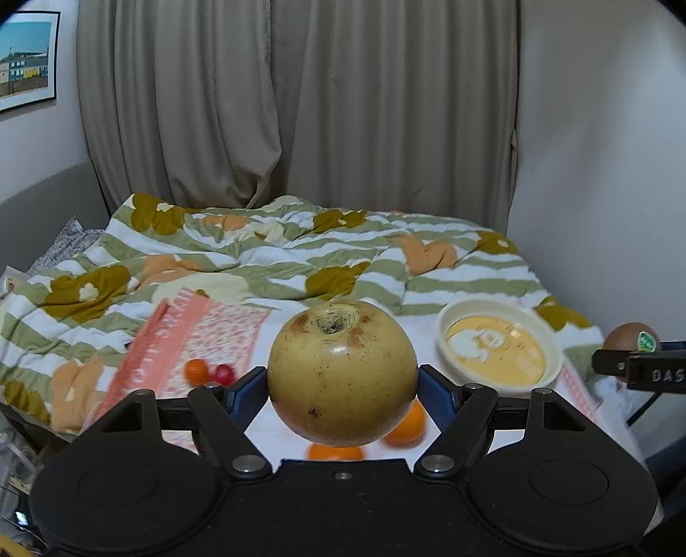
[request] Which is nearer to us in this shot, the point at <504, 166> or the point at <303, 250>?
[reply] the point at <303, 250>
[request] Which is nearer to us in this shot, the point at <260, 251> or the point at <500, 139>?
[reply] the point at <260, 251>
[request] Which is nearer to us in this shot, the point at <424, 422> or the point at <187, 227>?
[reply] the point at <424, 422>
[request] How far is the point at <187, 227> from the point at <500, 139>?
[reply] 1.385 metres
